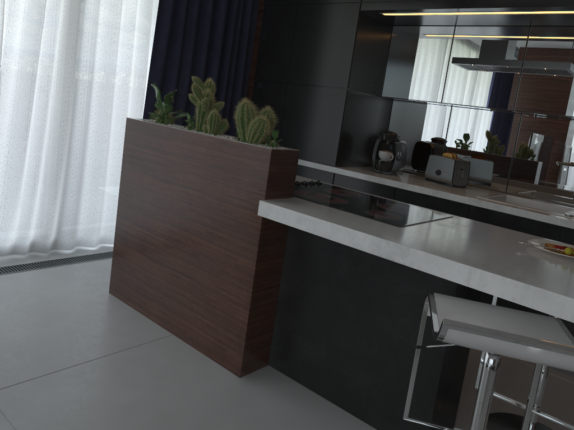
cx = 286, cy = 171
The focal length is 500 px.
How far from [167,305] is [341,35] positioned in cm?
221

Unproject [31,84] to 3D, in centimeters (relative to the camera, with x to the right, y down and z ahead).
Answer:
(-147, -49, 284)

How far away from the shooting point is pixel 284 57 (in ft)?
12.7

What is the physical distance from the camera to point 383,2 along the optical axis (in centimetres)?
332

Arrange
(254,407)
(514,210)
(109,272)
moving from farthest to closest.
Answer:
(109,272)
(514,210)
(254,407)

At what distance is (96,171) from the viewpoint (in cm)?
330

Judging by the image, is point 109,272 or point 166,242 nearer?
point 166,242

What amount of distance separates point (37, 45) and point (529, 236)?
8.93 feet

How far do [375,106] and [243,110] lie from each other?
2.01 m

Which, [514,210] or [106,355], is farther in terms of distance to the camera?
[514,210]

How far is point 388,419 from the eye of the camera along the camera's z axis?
181 cm

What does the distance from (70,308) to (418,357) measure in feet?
5.68

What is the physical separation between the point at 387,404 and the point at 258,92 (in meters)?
2.77

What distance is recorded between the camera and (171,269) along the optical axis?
235 centimetres

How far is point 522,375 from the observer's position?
7.97 feet

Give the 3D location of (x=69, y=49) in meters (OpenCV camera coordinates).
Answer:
(-1.32, -0.74, 3.01)

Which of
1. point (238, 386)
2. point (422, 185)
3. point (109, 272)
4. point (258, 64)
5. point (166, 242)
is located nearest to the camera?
point (238, 386)

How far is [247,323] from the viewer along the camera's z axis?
2025 millimetres

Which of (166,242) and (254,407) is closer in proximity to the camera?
(254,407)

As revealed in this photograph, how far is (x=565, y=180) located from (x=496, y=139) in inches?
20.5

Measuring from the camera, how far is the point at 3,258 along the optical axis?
2969 mm

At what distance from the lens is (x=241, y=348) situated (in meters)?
2.05

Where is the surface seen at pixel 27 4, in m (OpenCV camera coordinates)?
(-1.48, -0.95, 2.82)
